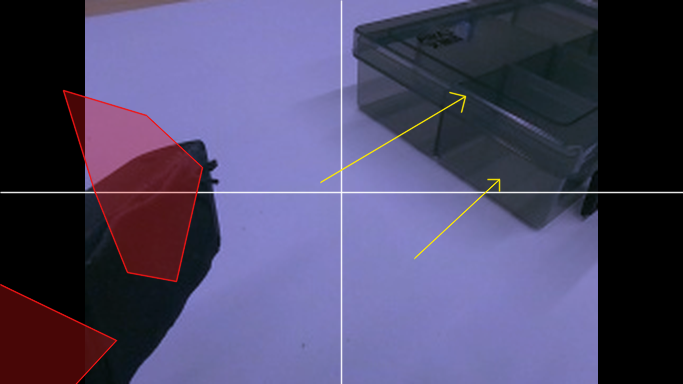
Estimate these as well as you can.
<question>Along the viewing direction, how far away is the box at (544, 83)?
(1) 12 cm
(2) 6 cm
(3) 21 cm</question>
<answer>3</answer>
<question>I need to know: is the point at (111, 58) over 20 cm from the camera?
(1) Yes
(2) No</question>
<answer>1</answer>
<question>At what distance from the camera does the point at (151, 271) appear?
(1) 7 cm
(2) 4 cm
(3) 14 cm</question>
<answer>1</answer>
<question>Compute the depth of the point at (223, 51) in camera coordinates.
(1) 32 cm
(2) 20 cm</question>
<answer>1</answer>
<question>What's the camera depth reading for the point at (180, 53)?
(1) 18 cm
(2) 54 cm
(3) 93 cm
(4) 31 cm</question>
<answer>4</answer>
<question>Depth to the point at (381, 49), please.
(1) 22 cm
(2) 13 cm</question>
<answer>1</answer>
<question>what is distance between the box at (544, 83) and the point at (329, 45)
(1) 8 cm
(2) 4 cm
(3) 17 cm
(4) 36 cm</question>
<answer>3</answer>
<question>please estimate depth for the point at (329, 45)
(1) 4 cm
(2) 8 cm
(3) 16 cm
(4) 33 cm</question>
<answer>4</answer>
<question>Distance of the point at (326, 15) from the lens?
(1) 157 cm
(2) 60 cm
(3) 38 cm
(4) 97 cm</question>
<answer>3</answer>
